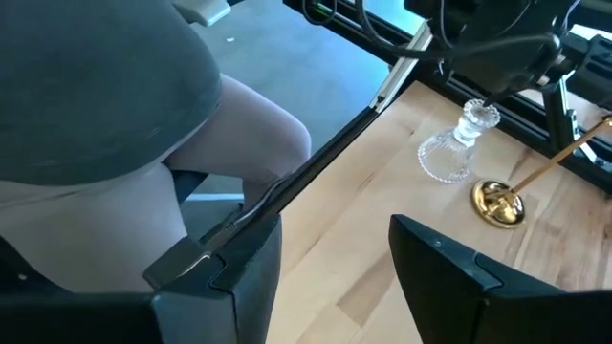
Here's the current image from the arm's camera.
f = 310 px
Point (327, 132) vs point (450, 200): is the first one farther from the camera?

yep

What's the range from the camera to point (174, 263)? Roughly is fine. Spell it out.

nine inches

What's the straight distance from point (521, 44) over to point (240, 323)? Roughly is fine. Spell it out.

ten inches

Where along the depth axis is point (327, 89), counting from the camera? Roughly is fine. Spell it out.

sixty-five inches

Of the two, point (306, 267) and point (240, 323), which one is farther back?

point (306, 267)

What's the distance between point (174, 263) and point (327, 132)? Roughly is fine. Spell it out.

fifty inches

